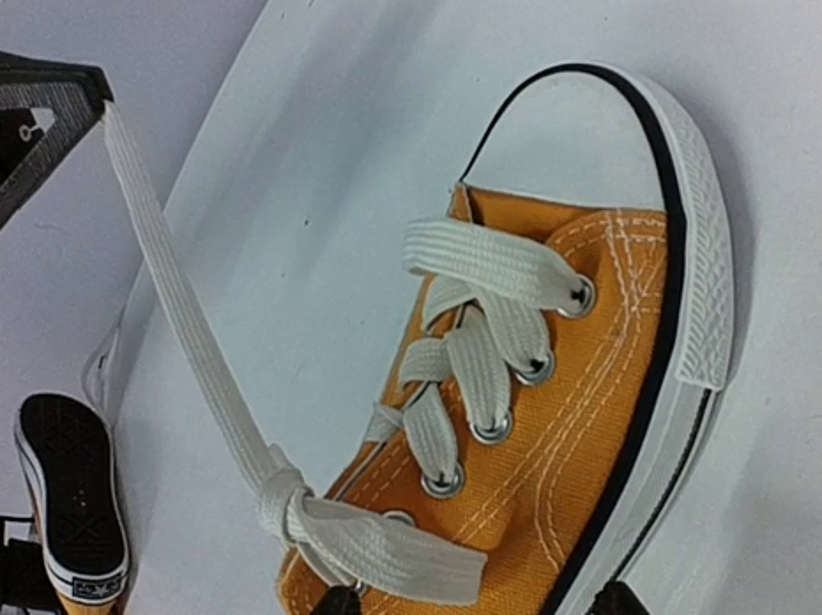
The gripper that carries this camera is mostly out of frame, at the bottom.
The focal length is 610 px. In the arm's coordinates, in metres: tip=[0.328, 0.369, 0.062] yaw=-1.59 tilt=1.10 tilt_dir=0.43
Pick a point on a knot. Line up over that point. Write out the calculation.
Knot: pixel (285, 499)
Where the gripper would land: (653, 592)
Gap right in the image ≈ -0.043 m
Gap up in the image ≈ 0.020 m
Image right, in the arm's axes = (cos(yaw), sin(yaw)) = (cos(-1.59), sin(-1.59)) = (-0.019, -1.000)
Image up, in the arm's axes = (-sin(yaw), cos(yaw)) = (1.000, -0.019)
Move = gap right * image right + gap up * image up = -0.043 * (-0.019, -1.000) + 0.020 * (1.000, -0.019) = (0.021, 0.043) m
Target = tip + move = (0.328, 0.369) + (0.021, 0.043) = (0.349, 0.412) m
Length of the move = sqrt(0.021^2 + 0.043^2) = 0.048 m
Lined up to begin with (within 0.02 m)? 0.048 >= 0.02, so no
